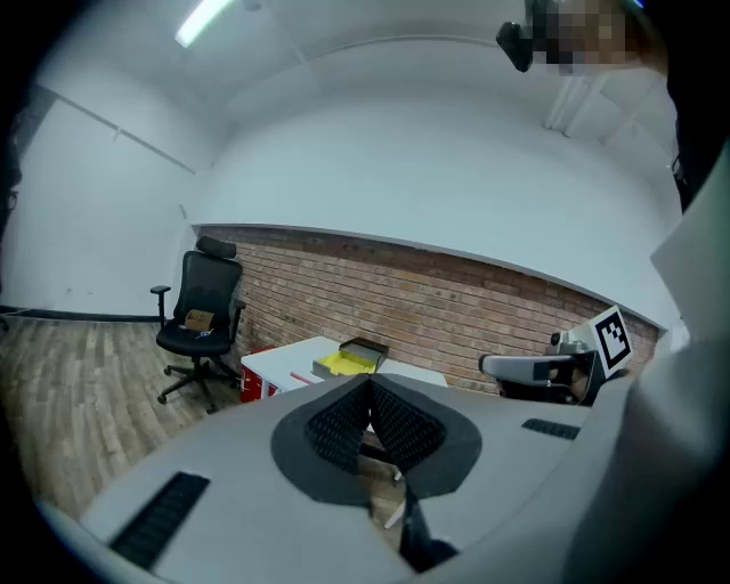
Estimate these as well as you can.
The range from the camera to the spot at [362, 364] is 78.3 centimetres.
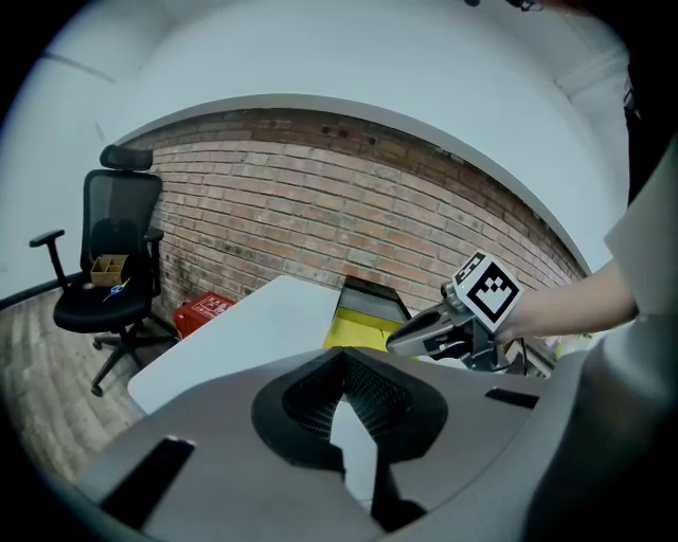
The range from the camera to the spot at [273, 186] is 58.7 centimetres.
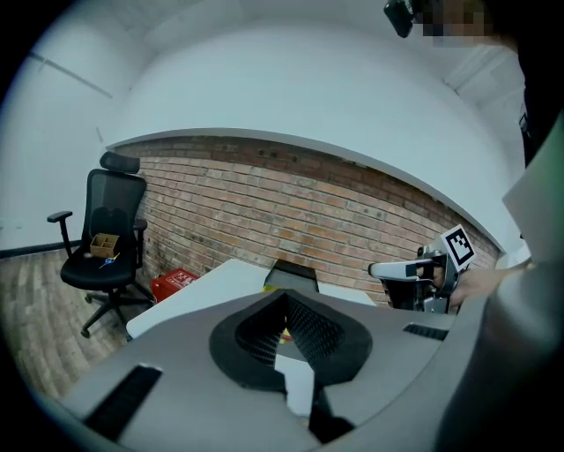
The range from the camera to the spot at [260, 310] is 7.0 centimetres.
